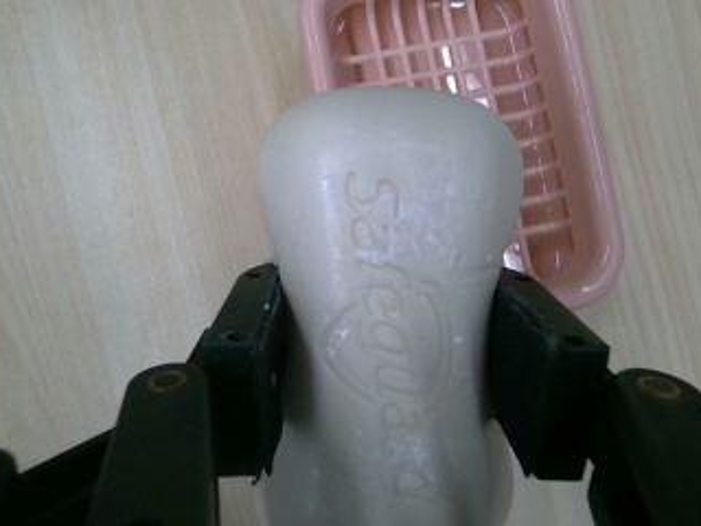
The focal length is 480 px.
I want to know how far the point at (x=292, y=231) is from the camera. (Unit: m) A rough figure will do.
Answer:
Estimated at 0.07 metres.
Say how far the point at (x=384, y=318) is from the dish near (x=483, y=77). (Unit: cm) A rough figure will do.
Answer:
The distance is about 13 centimetres.
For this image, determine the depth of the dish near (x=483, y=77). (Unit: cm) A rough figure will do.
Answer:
16 centimetres.
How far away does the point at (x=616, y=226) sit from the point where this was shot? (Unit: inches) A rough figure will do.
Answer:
It's roughly 6 inches from the lens.
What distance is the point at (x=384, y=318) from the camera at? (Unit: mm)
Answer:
Estimated at 67 millimetres.
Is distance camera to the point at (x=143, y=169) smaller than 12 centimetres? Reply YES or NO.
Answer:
NO
